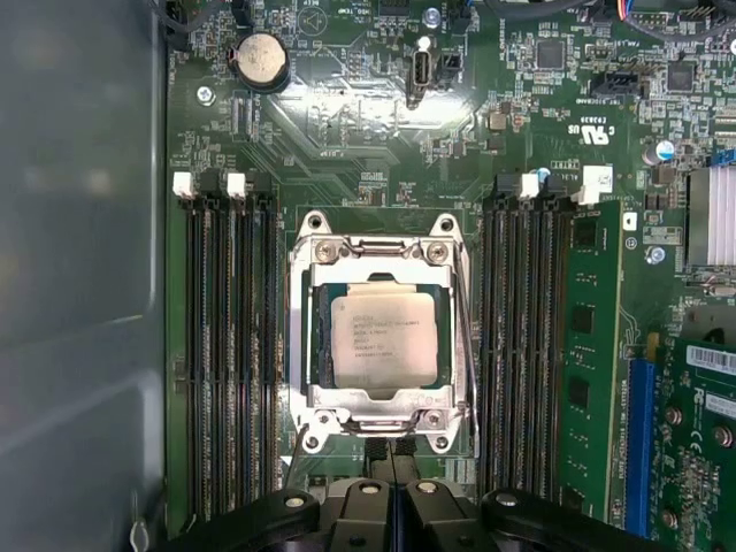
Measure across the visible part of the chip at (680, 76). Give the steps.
Physical size ≈ 1.2 cm
Edge pixels: (680, 62), (680, 91)
Apparent size = 91 - 62 = 29 px
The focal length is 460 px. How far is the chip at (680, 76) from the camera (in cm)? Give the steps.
Depth = focal length · physical size / apparent size = 460 · 1.2 / 29 = 19.0 cm
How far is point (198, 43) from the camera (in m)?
0.189
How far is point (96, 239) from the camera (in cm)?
14.4
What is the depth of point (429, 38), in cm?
19.3
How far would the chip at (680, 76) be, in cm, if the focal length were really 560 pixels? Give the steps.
Depth = focal length · physical size / apparent size = 560 · 1.2 / 29 = 23.2 cm
